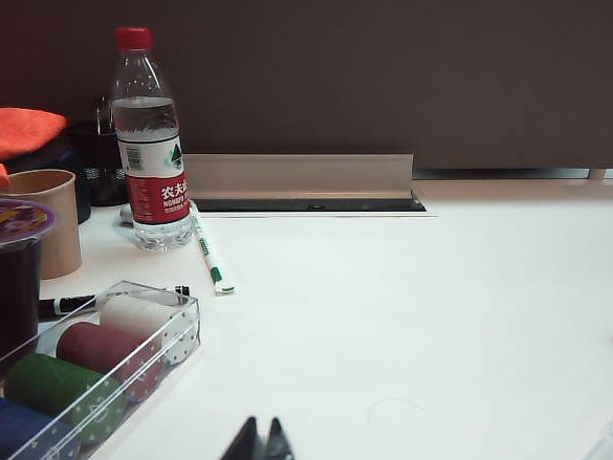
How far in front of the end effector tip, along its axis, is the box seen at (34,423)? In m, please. About 0.12 m, forward only.
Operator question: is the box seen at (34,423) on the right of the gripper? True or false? False.
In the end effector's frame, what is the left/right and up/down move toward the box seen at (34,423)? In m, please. You'd move 0.15 m left and 0.14 m down.
